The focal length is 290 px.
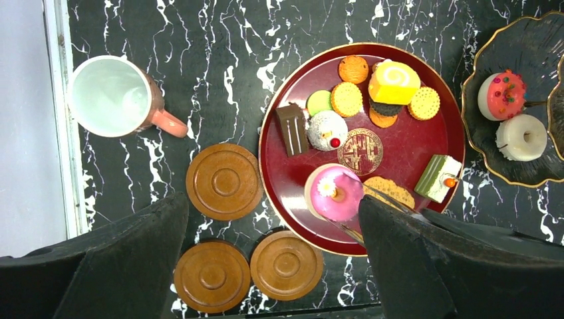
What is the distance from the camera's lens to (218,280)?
16.55 inches

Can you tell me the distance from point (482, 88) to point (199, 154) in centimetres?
41.1

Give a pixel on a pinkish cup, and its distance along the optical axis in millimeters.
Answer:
[113, 97], 348 millimeters

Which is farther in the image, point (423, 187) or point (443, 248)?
point (423, 187)

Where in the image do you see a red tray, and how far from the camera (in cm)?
(267, 159), 41.0 cm

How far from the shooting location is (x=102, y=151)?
15.42 inches

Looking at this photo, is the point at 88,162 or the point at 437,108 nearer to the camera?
the point at 88,162

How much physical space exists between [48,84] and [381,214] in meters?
0.483

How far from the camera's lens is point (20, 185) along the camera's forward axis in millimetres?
355

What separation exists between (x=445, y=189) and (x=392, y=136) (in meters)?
0.106

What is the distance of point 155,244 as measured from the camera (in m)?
0.109

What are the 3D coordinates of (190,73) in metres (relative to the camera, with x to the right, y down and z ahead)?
(-0.118, -0.122, 0.393)

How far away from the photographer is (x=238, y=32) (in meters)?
0.393

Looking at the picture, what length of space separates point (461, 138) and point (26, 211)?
0.601m

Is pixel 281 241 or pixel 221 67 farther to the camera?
pixel 281 241

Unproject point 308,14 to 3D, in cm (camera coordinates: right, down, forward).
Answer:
(4.4, -20.6, 40.0)

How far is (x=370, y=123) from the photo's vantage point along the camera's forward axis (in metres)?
0.421

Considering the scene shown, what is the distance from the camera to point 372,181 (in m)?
0.408

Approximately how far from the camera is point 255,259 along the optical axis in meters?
0.418
